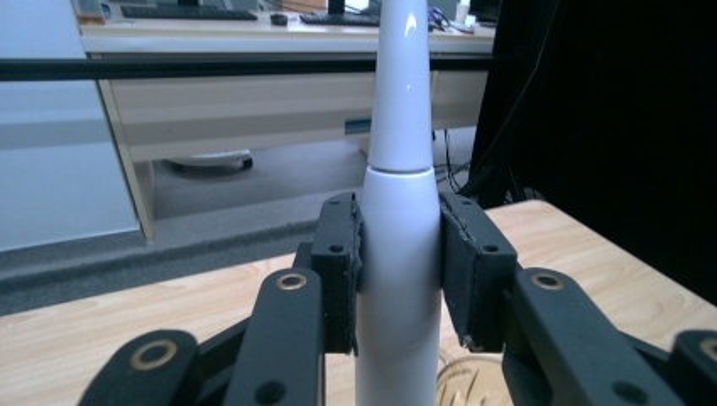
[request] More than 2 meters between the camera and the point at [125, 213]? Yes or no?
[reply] No.
